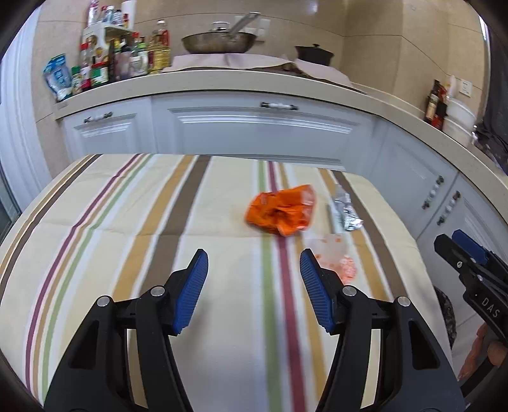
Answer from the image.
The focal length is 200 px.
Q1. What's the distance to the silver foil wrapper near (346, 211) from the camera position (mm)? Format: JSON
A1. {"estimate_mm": 272}

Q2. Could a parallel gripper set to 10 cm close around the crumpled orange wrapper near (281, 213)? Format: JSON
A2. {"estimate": true}

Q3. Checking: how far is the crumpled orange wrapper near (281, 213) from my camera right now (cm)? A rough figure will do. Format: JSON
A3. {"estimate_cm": 23}

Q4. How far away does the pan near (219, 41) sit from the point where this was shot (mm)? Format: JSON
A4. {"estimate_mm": 516}

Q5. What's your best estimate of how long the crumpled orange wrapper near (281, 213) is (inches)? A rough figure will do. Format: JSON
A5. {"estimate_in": 3}

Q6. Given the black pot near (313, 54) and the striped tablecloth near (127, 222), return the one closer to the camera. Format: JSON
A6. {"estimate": "striped tablecloth"}

